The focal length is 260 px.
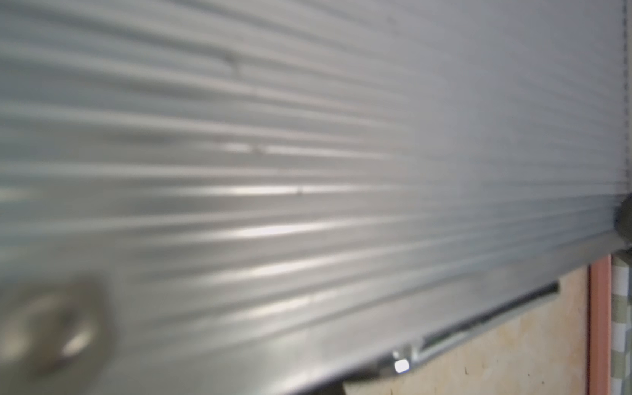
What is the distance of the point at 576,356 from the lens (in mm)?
242

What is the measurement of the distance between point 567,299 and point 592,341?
0.06 m

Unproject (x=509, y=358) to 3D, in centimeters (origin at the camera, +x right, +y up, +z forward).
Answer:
(13.3, -10.5, 18.0)

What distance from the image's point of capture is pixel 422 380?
13.4 centimetres

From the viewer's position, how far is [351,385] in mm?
110

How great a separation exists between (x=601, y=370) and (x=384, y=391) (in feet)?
0.87

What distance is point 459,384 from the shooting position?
0.15m

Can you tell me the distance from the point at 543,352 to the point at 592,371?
96 mm

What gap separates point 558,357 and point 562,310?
0.119 feet

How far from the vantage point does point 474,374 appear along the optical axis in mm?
159

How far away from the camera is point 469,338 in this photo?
0.15m

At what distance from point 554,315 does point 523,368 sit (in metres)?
0.06

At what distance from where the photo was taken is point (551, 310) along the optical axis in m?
0.21

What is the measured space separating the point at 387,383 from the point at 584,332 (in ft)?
0.85

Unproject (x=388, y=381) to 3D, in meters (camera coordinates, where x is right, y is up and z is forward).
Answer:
(0.034, -0.082, 0.121)

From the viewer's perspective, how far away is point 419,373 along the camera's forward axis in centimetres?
13.3

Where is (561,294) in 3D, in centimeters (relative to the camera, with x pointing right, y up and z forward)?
(21.0, -7.7, 22.6)

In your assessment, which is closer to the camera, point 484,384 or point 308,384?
point 308,384

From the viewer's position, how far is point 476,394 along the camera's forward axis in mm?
159
